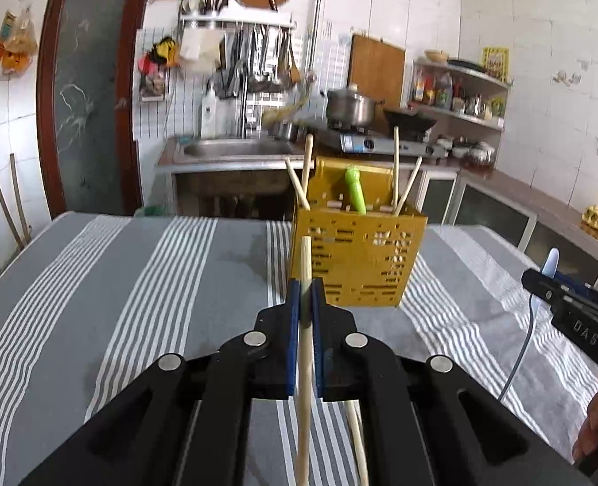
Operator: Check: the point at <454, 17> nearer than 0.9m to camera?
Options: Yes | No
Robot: No
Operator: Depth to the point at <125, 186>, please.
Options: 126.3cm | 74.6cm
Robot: 126.3cm
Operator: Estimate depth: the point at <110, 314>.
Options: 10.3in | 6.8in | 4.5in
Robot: 10.3in
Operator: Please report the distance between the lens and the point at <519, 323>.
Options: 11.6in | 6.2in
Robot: 11.6in
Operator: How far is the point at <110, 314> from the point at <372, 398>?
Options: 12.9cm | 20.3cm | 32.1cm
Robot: 32.1cm
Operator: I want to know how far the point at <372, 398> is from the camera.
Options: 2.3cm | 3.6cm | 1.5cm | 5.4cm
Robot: 5.4cm
